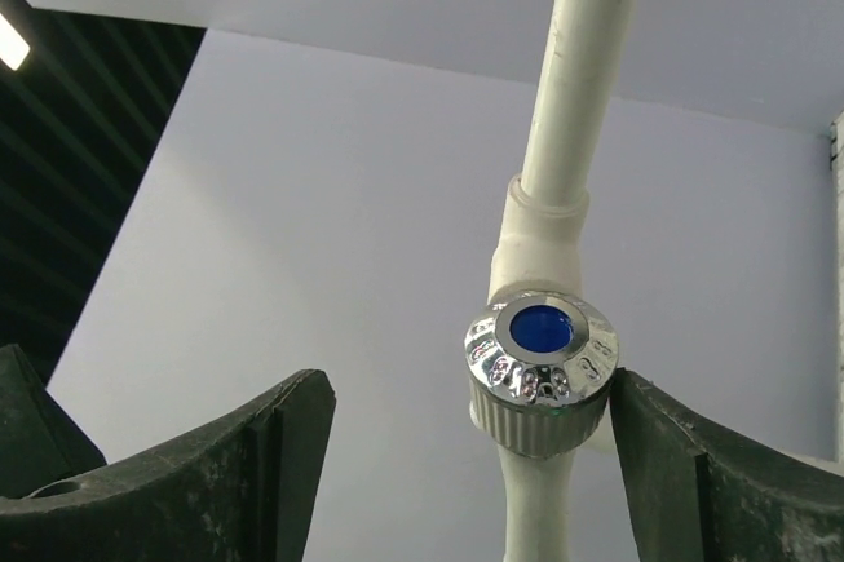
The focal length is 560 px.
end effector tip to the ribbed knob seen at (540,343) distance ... 26 millimeters
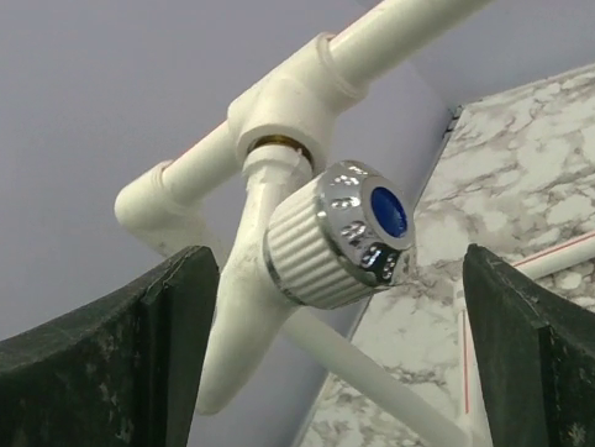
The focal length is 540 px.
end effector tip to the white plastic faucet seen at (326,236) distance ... 14 millimeters
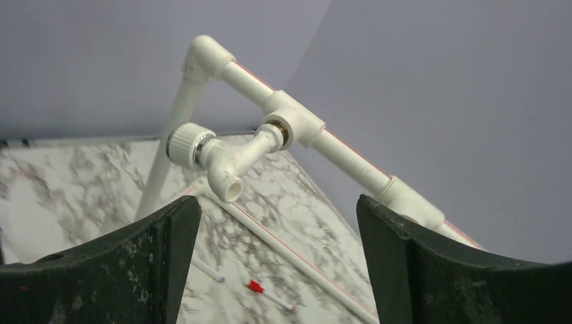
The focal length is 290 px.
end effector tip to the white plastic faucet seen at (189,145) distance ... 112 millimeters
